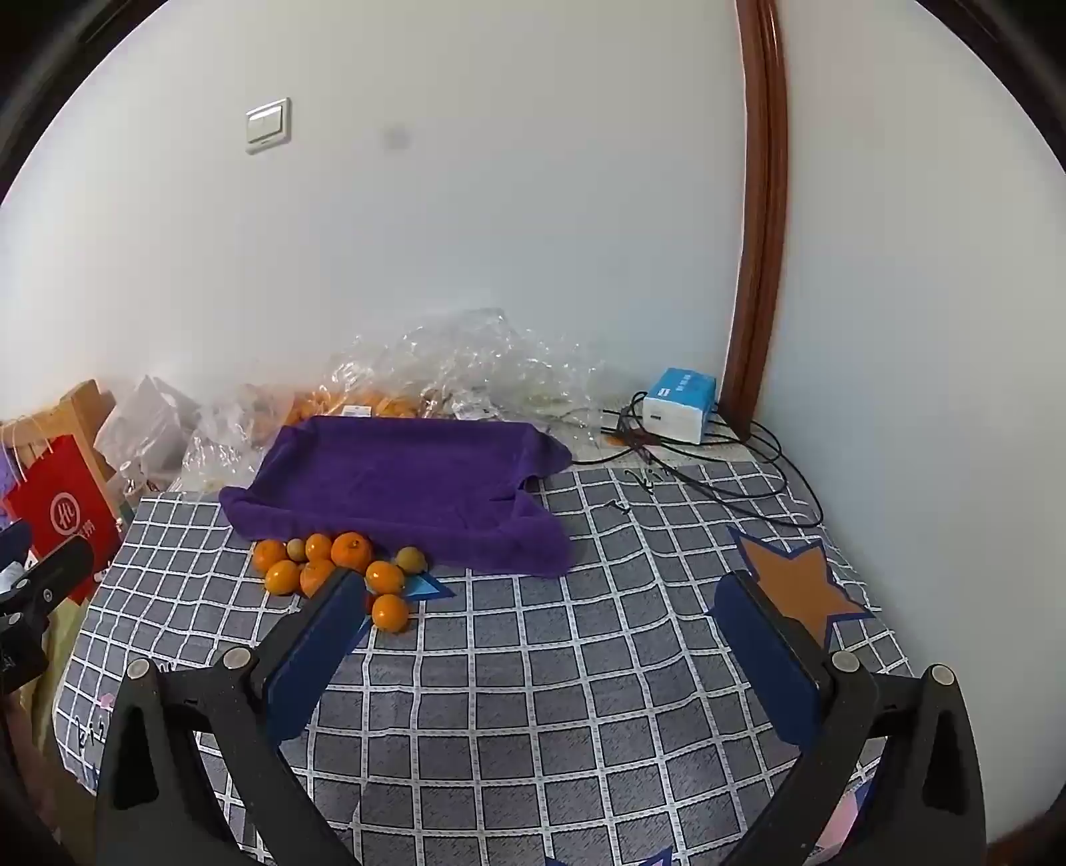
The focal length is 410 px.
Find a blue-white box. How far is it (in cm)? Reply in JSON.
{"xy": [675, 410], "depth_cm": 55.1}
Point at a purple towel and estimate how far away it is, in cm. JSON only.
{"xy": [434, 485], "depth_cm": 47.5}
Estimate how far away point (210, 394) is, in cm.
63.5
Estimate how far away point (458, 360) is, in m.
0.608
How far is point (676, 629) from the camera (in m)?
0.299
